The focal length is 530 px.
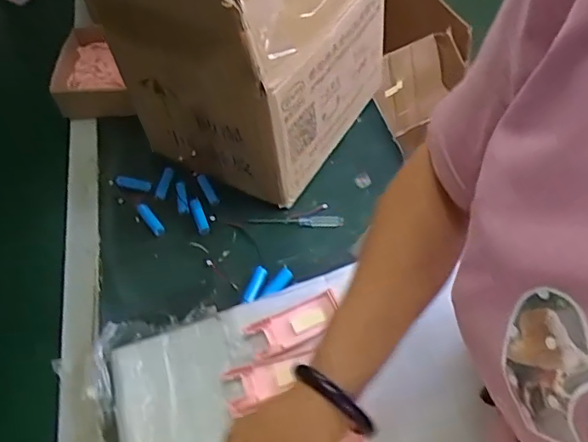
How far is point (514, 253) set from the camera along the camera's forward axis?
25.0 cm

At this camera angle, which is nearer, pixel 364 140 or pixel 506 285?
pixel 506 285

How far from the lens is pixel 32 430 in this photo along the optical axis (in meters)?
0.998

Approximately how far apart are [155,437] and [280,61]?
0.373 meters

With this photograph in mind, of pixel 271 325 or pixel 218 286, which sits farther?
pixel 218 286

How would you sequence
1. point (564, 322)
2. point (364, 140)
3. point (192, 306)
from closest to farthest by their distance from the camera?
point (564, 322), point (192, 306), point (364, 140)

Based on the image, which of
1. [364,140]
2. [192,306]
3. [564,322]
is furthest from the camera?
[364,140]

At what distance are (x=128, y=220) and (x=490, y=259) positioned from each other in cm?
51.1

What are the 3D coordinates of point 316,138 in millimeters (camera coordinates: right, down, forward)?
(28, -102, 647)

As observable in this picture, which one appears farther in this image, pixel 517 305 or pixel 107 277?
pixel 107 277

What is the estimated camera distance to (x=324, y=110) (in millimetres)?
634

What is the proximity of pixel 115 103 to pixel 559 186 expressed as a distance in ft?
2.202

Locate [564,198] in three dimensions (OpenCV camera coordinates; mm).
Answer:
(117, -10, 228)

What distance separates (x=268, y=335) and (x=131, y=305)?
16.5cm

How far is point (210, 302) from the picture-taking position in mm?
582

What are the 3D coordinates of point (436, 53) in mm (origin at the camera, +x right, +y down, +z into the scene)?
(326, -383, 1210)

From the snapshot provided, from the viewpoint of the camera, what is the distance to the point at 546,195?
233 millimetres

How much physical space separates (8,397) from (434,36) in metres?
1.139

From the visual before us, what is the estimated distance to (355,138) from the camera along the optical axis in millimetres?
721

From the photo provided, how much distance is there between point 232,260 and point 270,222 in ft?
0.223

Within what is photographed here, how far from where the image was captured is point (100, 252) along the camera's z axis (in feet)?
2.096

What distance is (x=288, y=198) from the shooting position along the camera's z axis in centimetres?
64.7

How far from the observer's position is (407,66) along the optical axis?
118.3 centimetres
